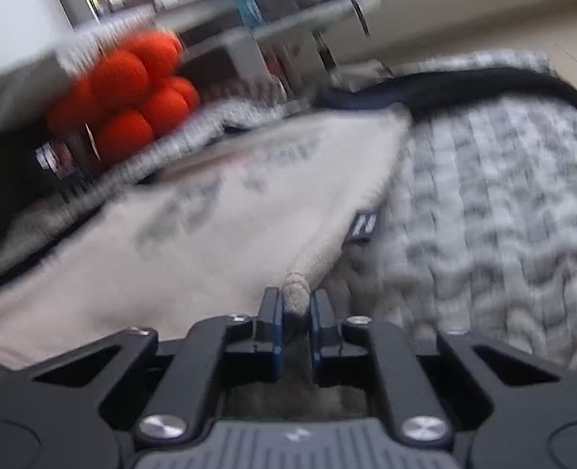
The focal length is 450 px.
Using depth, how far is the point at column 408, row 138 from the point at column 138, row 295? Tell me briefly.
About 25.4 cm, straight-line.
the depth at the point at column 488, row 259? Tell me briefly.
Estimated at 20.8 cm.
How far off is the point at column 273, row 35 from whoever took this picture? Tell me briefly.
Around 162.5 cm.
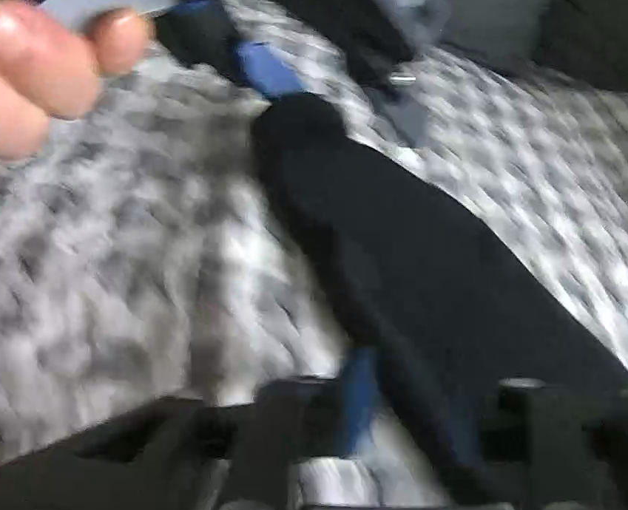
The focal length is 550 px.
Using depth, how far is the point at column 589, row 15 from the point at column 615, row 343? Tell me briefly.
About 37.5 cm, straight-line.
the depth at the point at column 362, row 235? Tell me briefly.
Estimated at 21.8 cm.
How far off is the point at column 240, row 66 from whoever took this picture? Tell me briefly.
Around 21.4 cm.
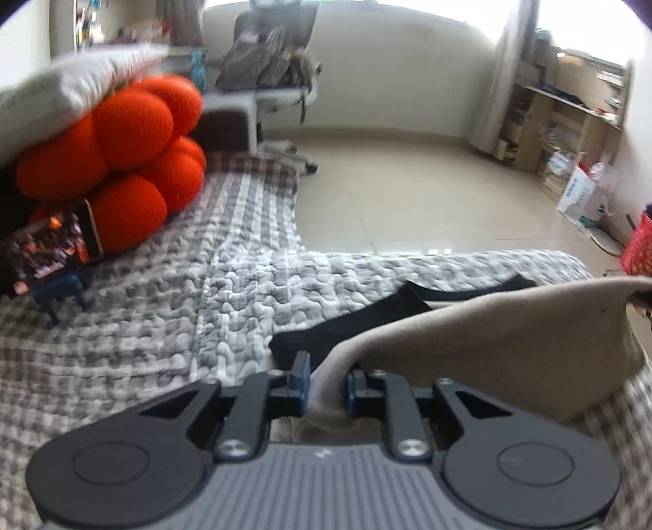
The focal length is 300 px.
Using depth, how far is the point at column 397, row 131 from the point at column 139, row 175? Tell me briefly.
About 210.4 cm, straight-line.
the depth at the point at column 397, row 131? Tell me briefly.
Estimated at 202.8 cm.
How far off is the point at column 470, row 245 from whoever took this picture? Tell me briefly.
Around 113.0 cm.
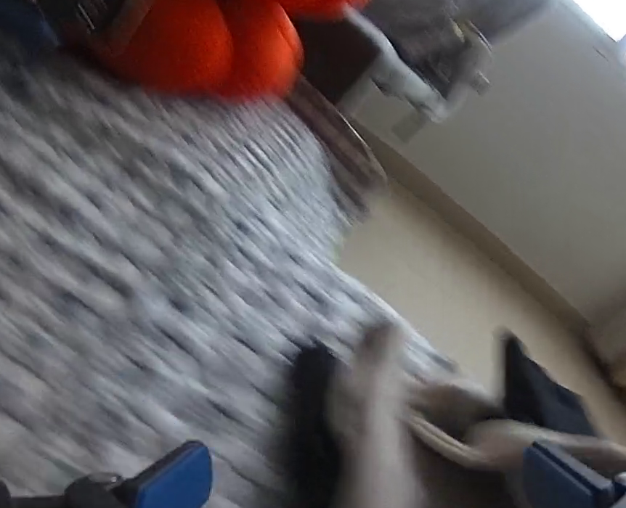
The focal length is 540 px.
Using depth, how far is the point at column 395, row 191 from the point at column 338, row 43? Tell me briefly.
About 145.4 cm, straight-line.
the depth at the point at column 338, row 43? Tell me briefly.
Estimated at 68.9 cm.
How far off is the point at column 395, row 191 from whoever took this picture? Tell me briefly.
Around 211.4 cm.
